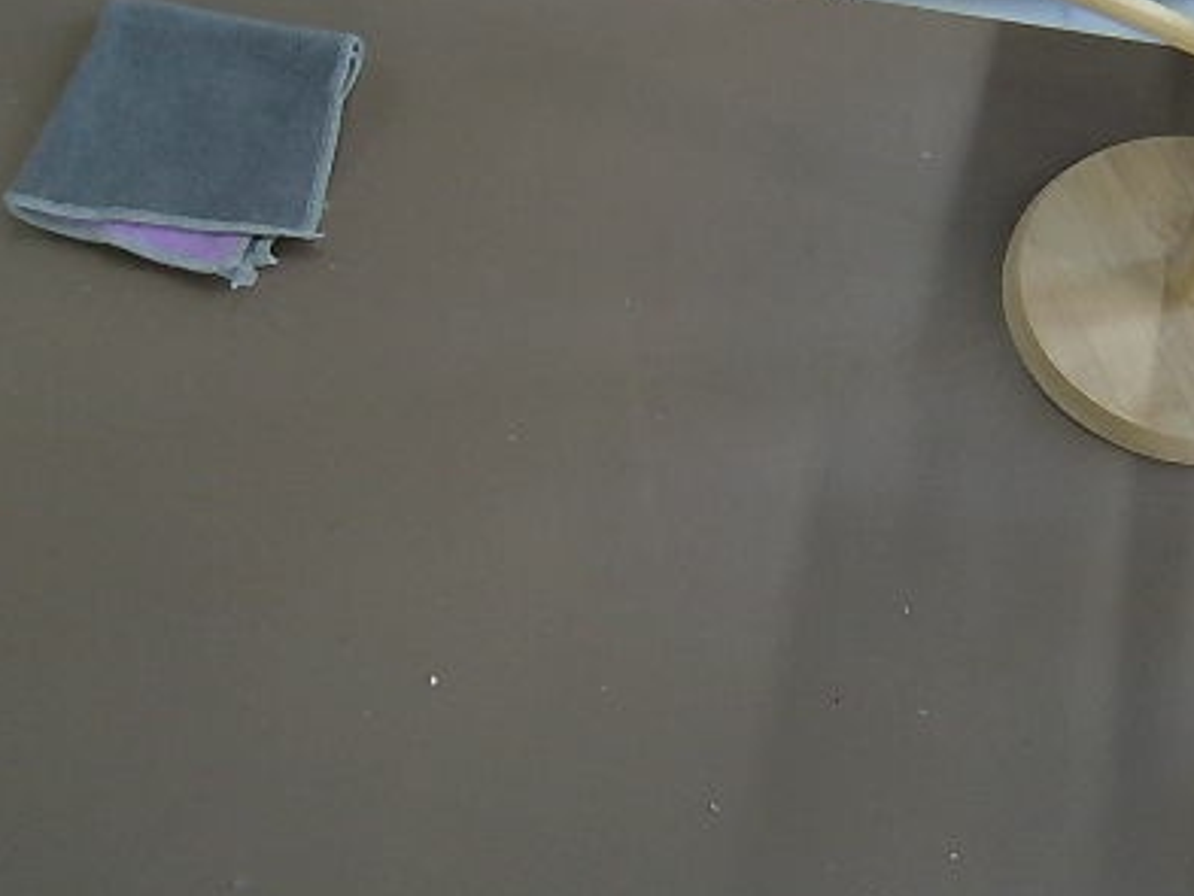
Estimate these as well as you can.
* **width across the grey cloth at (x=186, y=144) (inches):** 5.0
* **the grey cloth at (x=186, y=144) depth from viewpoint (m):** 0.607
